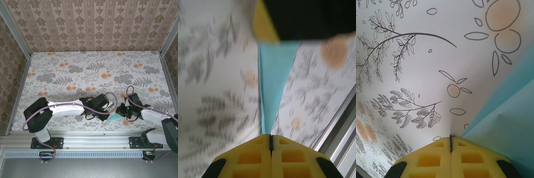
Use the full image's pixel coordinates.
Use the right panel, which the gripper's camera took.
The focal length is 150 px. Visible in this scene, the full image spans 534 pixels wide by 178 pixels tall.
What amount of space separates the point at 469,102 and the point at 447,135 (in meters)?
0.033

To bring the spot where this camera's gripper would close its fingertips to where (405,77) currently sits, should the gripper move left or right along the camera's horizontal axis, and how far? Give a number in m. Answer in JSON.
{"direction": "left", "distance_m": 0.033}

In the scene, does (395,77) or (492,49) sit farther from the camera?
(395,77)

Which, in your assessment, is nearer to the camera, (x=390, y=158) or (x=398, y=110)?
(x=398, y=110)

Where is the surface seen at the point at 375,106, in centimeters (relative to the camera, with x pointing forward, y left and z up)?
(16.1, 7.7, -1.9)

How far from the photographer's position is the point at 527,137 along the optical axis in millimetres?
59

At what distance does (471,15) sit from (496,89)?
0.109 feet

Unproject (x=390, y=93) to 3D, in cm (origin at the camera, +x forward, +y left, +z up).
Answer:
(12.8, 4.7, -0.4)

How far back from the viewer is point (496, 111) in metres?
0.066

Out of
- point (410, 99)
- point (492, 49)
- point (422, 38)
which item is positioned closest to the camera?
point (492, 49)

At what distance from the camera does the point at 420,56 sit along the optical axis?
88mm

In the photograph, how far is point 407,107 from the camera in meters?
0.117

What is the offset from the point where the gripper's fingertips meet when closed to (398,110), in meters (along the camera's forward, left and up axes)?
(0.035, 0.045, 0.017)

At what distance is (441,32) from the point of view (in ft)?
0.237

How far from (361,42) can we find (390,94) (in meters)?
0.055

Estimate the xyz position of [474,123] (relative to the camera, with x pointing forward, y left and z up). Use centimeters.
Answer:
(7.7, -1.6, -1.9)

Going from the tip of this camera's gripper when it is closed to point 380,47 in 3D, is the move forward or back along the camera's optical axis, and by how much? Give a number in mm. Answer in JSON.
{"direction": "forward", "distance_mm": 22}

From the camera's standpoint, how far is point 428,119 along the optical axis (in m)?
0.103

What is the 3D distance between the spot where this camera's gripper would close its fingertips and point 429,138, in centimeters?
2.4

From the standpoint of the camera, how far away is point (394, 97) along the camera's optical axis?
126mm

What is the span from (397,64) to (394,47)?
1.2cm

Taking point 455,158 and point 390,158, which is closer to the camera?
point 455,158

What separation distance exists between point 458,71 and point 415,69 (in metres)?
0.034

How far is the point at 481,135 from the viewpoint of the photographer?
0.250ft

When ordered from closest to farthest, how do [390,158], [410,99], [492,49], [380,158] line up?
[492,49] < [410,99] < [390,158] < [380,158]

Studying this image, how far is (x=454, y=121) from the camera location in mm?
87

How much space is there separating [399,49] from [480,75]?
0.061m
